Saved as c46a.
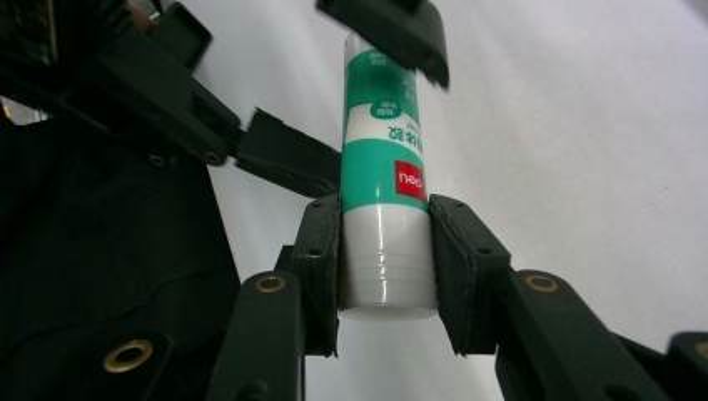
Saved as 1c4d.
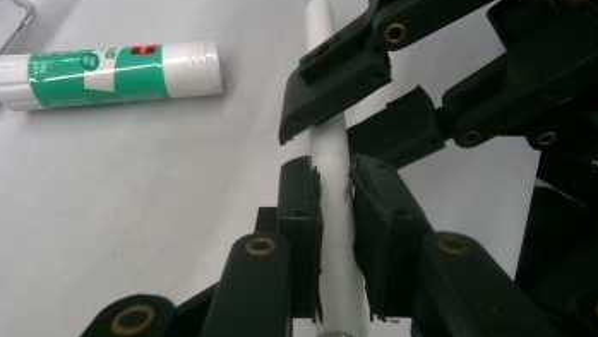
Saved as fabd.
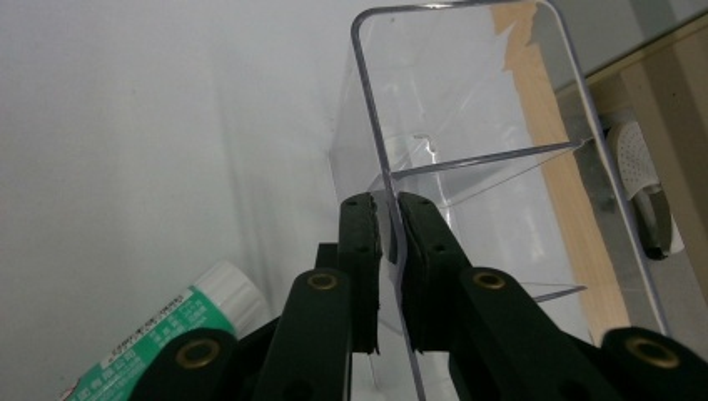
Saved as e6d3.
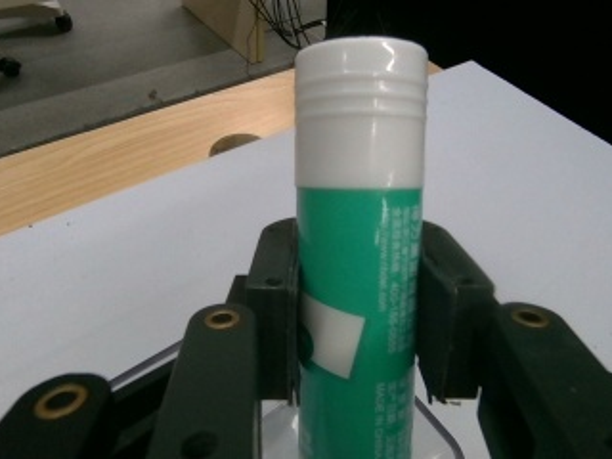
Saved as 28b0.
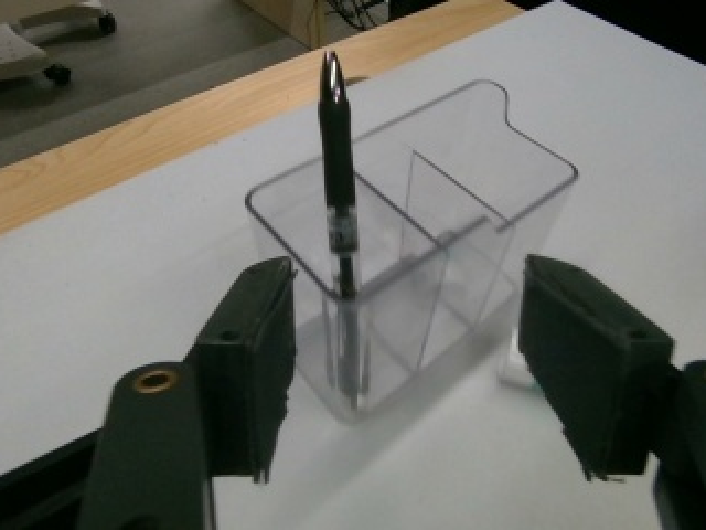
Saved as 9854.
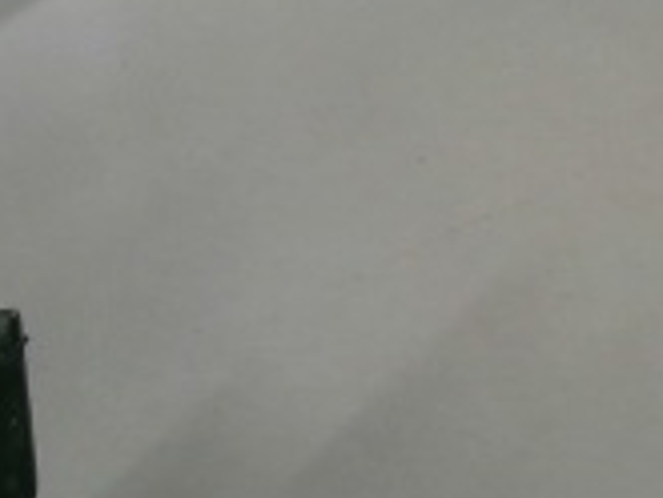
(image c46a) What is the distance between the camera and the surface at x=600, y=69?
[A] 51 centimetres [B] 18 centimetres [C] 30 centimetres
[B]
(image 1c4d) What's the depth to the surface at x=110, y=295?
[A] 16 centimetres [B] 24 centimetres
[A]
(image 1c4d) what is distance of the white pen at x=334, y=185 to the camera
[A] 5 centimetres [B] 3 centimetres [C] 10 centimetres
[C]
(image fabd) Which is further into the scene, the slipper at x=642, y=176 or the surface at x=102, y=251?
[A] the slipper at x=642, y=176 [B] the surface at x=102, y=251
[A]
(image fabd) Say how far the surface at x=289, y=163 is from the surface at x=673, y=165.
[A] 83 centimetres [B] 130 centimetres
[B]
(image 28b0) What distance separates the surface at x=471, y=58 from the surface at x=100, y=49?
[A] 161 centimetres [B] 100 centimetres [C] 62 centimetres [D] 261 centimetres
[A]
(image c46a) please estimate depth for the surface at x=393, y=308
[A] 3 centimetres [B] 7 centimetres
[B]
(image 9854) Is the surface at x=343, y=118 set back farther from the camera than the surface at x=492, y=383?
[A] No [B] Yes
[B]
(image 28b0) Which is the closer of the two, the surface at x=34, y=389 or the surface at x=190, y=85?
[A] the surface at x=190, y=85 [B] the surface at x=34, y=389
[B]
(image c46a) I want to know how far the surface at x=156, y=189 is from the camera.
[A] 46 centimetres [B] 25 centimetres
[B]
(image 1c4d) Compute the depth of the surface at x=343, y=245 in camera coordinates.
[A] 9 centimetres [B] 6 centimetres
[A]
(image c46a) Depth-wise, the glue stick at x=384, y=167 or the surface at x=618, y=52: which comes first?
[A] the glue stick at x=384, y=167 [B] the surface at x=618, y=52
[A]
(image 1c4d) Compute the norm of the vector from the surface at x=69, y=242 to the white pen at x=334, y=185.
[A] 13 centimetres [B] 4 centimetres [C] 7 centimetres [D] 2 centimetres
[A]
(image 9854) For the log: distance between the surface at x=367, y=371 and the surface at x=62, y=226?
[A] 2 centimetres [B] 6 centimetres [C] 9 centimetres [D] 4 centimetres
[B]
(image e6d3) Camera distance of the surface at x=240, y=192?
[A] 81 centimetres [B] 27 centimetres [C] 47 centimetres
[B]
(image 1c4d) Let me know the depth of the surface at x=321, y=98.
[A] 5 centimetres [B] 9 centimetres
[B]
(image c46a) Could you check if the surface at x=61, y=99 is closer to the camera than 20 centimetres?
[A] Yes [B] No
[A]
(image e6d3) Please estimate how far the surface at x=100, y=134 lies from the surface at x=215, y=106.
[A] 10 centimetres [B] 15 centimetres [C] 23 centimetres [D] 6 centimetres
[A]
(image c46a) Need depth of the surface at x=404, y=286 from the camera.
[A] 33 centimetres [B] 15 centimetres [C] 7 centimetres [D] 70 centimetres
[C]
